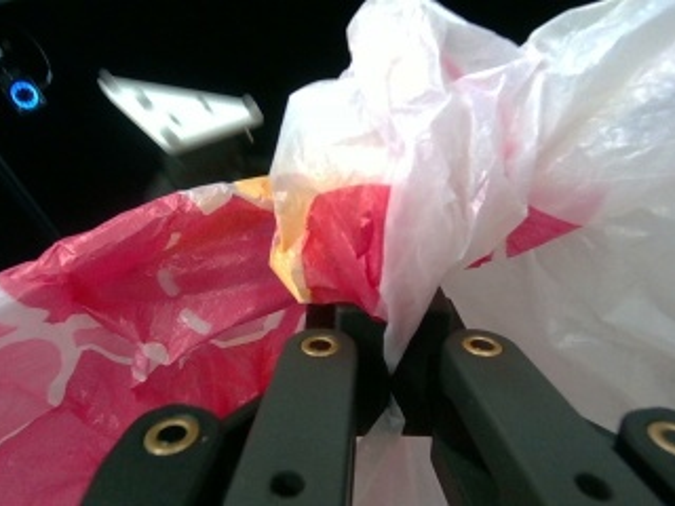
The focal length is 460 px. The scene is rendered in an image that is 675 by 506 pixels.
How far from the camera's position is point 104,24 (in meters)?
1.018

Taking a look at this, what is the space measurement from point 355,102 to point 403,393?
60 mm

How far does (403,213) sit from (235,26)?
1111 millimetres

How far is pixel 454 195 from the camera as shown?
0.267 feet

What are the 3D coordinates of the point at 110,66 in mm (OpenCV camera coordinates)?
(-544, -448, 1081)

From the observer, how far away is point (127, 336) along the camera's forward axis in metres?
0.162

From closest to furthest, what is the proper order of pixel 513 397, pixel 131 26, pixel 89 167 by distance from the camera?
pixel 513 397 < pixel 131 26 < pixel 89 167

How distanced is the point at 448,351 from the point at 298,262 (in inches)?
1.36

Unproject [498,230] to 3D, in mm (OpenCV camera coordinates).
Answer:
(30, -4, 87)

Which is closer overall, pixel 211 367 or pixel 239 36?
pixel 211 367

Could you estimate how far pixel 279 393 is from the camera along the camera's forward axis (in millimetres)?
65

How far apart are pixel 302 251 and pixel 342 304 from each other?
0.045ft

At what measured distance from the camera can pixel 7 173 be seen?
3.846 ft

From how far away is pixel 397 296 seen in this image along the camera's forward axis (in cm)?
8.2

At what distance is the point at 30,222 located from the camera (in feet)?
4.137

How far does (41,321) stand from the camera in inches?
5.81

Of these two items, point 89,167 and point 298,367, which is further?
point 89,167
